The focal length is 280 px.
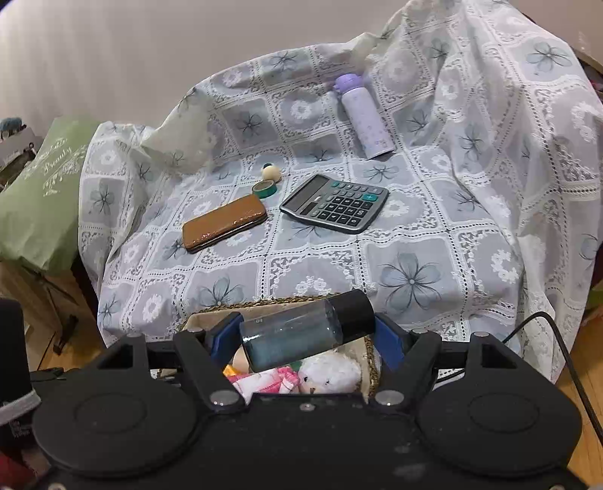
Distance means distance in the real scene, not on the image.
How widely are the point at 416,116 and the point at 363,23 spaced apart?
0.24 meters

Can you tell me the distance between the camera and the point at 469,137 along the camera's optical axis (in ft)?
1.34

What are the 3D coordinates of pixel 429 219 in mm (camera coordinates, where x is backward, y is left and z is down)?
(-356, -163, -38)

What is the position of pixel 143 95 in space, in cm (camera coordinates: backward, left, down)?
(-57.8, 44.0, -40.9)

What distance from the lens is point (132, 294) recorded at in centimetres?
40.6

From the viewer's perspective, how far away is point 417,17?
406 mm

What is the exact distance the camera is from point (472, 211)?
1.126 ft

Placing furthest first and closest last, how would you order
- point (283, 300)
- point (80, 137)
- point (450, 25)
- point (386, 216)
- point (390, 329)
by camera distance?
1. point (80, 137)
2. point (450, 25)
3. point (386, 216)
4. point (283, 300)
5. point (390, 329)

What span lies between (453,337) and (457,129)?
1.178ft

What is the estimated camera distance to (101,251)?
47.2cm

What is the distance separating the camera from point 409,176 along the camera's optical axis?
463 mm

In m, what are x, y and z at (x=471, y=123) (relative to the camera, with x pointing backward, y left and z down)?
(-0.391, -0.279, -0.215)

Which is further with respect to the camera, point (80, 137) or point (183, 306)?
point (80, 137)

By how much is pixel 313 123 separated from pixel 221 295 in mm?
417

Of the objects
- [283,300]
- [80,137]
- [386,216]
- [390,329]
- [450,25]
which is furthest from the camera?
[80,137]

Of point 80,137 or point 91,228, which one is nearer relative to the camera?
point 91,228

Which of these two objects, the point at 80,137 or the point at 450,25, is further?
the point at 80,137

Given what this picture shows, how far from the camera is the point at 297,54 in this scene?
1.641 feet

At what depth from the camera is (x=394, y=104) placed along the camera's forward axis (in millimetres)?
513

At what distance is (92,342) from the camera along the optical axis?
114.0 cm

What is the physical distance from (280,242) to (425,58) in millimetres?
478

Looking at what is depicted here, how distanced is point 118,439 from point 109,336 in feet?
1.57

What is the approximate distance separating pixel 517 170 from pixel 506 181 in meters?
0.04
